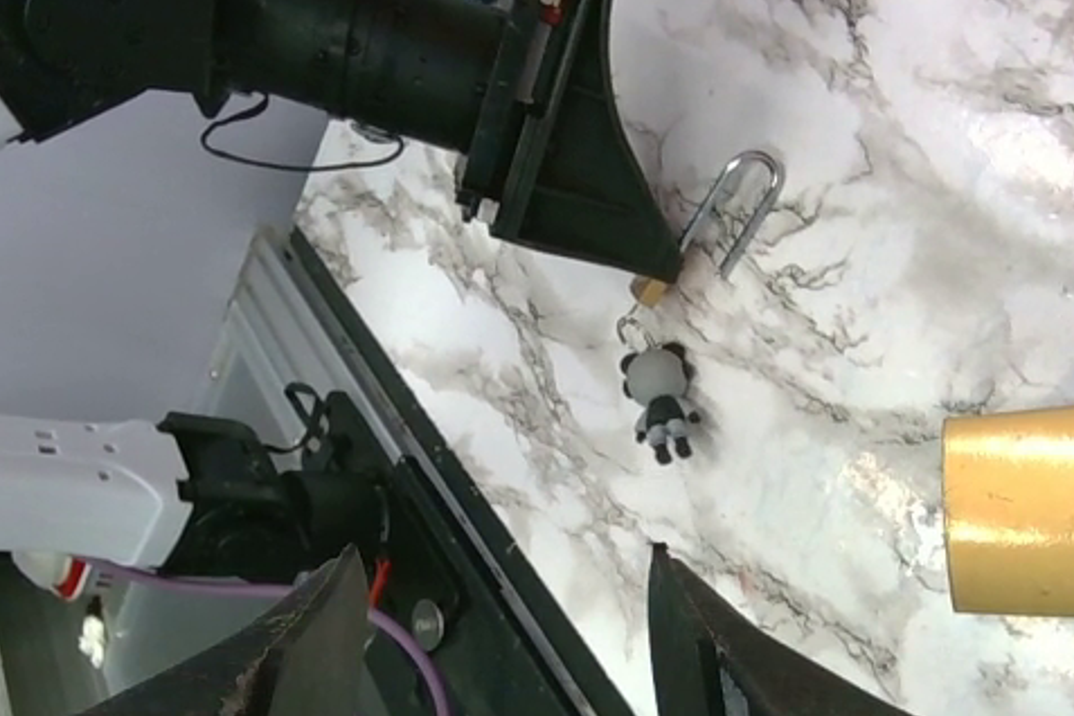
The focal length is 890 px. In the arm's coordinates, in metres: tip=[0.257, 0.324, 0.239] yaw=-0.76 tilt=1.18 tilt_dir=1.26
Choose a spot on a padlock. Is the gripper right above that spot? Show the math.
Padlock: pixel (1027, 478)
Going straight down, the gripper lands at: (975, 561)
Error right in the image ≈ 0.018 m
Error up in the image ≈ 0.026 m
Image right, in the arm's axes = (cos(yaw), sin(yaw)) = (cos(-0.76), sin(-0.76)) = (0.725, -0.689)
Image up, in the arm's axes = (-sin(yaw), cos(yaw)) = (0.689, 0.725)
Move = error right * image right + error up * image up = 0.018 * (0.725, -0.689) + 0.026 * (0.689, 0.725) = (0.031, 0.006) m
New position = tip + move = (0.257, 0.324) + (0.031, 0.006) = (0.288, 0.330) m
Length of the move = sqrt(0.031^2 + 0.006^2) = 0.032 m
Lined up (within 0.02 m)? 0.032 >= 0.02, so no
